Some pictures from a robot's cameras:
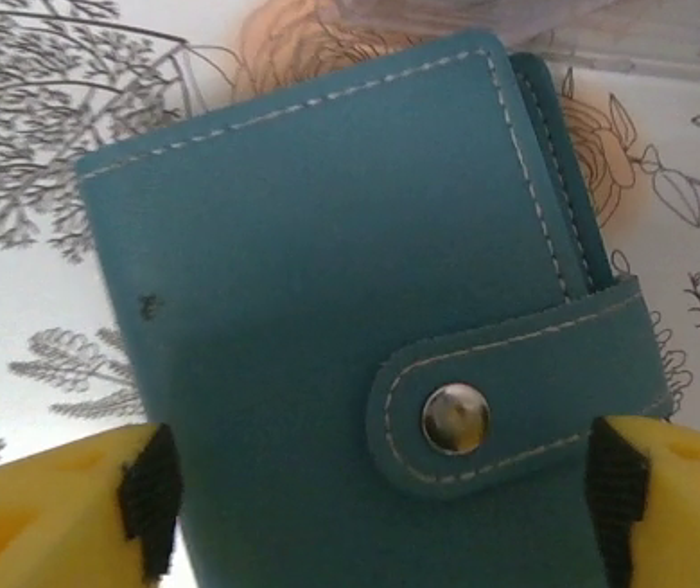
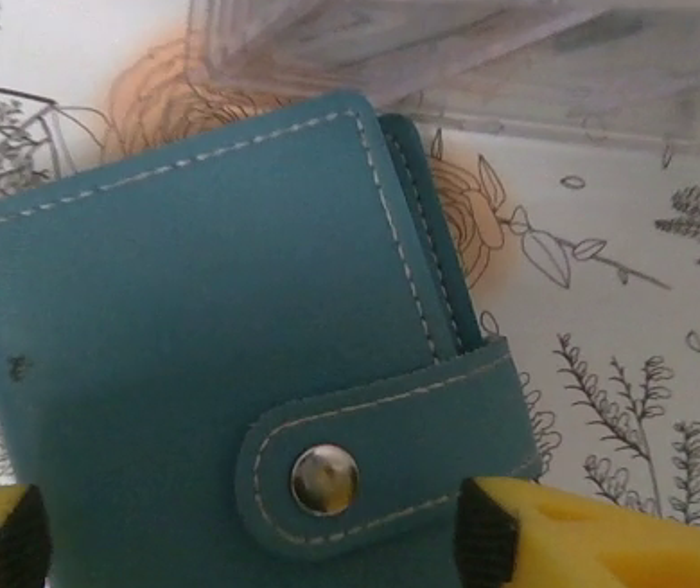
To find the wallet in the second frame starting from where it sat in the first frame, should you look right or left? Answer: Left
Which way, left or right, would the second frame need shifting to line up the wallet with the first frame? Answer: Right
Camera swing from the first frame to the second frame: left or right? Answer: Right
